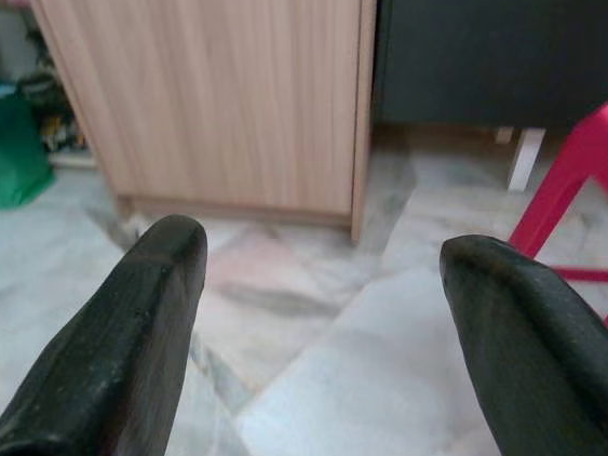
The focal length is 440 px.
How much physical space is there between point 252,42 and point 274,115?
128mm

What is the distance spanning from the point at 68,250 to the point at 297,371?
594 mm

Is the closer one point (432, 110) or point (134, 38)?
point (134, 38)

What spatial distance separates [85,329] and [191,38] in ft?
2.41

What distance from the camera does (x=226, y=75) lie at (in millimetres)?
733

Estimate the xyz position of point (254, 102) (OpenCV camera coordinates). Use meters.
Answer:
(-0.088, -0.220, 0.758)

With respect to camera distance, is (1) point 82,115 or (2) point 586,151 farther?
(1) point 82,115

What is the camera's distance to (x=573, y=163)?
0.51 m

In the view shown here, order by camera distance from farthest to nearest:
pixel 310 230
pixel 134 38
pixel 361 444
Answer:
pixel 310 230
pixel 134 38
pixel 361 444

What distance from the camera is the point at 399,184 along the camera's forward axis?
3.635ft

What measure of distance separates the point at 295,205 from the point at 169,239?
813 millimetres

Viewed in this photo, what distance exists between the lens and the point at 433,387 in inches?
27.44

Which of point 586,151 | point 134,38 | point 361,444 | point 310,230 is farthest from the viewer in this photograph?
point 310,230

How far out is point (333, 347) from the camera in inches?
29.89

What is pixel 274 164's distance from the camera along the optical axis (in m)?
0.84

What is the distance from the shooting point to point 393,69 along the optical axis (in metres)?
0.83

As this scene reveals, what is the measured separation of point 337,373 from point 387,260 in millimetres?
277

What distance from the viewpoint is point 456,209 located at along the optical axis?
1.03 m

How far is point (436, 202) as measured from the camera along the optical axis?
41.17 inches

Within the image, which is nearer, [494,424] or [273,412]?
[494,424]

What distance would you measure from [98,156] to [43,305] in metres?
0.32

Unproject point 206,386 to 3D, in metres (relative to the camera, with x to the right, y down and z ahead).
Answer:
(-0.159, 0.258, 0.709)

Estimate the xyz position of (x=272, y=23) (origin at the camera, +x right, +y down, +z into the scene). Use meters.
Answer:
(-0.048, -0.313, 0.661)
